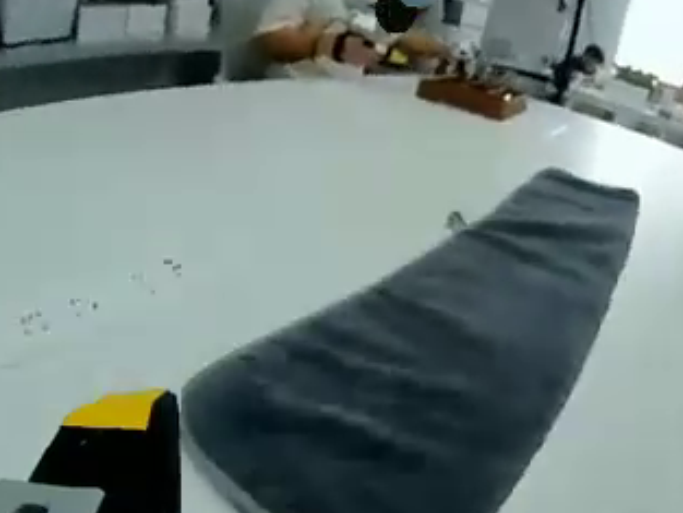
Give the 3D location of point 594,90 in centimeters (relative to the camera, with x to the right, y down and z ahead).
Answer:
(187.9, -123.0, 292.9)

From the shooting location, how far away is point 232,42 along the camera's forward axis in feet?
4.65

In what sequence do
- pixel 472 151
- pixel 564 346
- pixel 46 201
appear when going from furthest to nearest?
pixel 472 151, pixel 46 201, pixel 564 346

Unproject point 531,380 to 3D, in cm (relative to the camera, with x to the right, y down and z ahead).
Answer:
(12.1, 8.6, 28.0)

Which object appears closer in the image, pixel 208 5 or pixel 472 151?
pixel 472 151

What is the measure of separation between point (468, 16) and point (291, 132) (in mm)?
4628

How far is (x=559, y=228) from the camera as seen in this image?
0.49 meters

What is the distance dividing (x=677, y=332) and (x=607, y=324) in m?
0.08

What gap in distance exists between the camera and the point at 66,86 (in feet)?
6.66

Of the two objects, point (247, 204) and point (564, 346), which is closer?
point (564, 346)

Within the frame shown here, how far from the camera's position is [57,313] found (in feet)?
0.93

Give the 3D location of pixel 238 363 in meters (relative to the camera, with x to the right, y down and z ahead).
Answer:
(-0.063, 0.065, 0.270)

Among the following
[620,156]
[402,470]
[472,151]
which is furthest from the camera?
[620,156]

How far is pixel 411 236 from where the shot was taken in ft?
1.52

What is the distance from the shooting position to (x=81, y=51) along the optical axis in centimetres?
162.2

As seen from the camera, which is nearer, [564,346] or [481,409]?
[481,409]

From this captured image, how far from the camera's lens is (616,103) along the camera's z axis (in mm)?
2700

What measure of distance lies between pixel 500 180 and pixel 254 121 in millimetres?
420

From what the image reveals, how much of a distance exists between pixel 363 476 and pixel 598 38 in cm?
639.6

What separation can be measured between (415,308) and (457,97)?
95.6 centimetres

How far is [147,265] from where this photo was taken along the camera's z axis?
1.161 feet

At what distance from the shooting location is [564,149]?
94.1 centimetres

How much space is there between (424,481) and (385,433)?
36 millimetres
